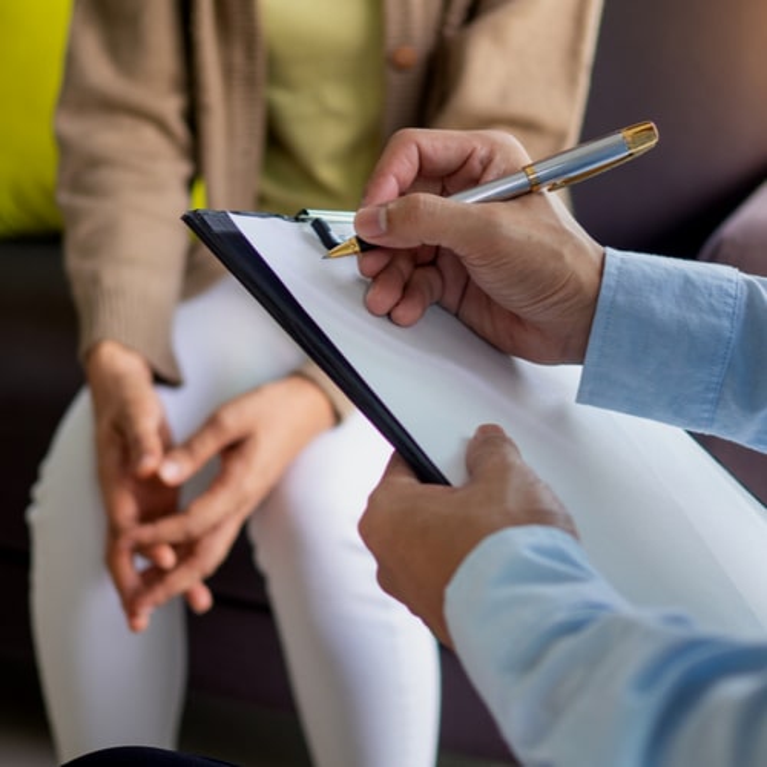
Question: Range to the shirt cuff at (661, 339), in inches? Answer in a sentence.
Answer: From the lens, the shirt cuff at (661, 339) is about 25.4 in away.

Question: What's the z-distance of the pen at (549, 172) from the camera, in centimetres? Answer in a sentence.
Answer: Seen from the camera, the pen at (549, 172) lies at a depth of 63.5 cm.

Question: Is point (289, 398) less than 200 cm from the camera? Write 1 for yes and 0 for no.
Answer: 1

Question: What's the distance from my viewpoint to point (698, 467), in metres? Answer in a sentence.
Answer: Measured from the camera, point (698, 467) is 0.633 m away.

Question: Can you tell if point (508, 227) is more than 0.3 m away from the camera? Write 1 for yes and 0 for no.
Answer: 1

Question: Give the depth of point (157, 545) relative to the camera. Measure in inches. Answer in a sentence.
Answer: The depth of point (157, 545) is 32.4 in.

